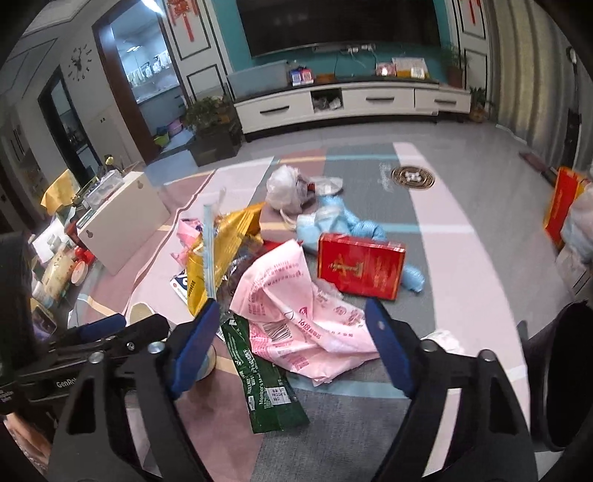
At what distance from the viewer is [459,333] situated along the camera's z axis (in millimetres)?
176

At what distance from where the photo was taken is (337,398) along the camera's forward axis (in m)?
0.168

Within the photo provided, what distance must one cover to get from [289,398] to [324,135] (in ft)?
5.594

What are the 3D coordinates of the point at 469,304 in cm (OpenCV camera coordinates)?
(19.5, 7.1, 19.2)

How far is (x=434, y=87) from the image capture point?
1275mm

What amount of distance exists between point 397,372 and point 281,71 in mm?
1902

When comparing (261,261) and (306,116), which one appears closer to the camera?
(261,261)

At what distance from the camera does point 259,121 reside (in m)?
1.642

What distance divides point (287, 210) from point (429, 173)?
275 mm

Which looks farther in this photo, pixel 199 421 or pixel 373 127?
pixel 373 127

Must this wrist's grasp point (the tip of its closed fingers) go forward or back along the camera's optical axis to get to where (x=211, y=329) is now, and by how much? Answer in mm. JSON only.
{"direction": "back", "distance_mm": 30}

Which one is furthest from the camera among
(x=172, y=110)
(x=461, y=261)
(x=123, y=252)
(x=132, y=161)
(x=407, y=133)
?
(x=172, y=110)

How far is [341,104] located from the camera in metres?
1.529

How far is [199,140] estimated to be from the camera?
1563mm

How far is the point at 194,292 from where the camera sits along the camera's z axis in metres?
0.195

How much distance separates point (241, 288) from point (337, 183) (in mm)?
251

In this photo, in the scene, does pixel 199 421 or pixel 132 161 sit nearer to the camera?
pixel 199 421

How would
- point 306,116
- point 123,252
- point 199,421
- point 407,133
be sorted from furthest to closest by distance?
1. point 306,116
2. point 407,133
3. point 123,252
4. point 199,421

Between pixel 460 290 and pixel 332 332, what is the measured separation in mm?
166

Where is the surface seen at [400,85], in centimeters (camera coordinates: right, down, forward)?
(82.6, -120.6, 132.6)

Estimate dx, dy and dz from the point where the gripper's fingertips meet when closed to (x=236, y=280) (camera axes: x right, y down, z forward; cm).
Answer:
(-5.1, -0.2, 6.5)

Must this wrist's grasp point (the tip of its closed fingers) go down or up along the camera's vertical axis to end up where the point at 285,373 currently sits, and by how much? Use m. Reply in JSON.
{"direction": "down", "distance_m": 0.087}

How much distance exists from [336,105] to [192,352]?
1876 mm

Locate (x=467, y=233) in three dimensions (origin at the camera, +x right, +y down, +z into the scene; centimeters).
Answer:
(24.4, -1.0, 25.4)

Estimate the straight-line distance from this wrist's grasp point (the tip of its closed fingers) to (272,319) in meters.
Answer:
0.049

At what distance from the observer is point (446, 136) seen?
1316mm

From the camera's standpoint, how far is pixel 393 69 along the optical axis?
140.6 cm
